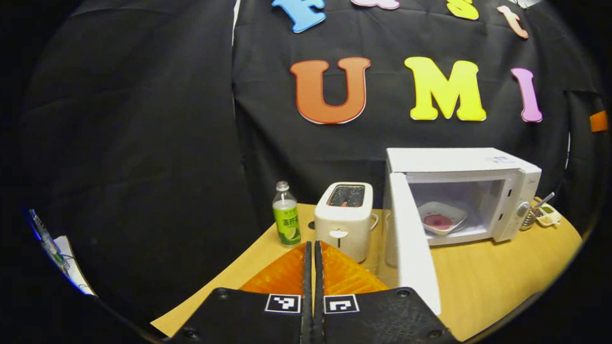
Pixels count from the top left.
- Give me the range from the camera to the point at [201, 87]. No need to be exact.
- 23in
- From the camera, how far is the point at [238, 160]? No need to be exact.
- 30in
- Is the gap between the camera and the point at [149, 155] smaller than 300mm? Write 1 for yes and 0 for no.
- 0
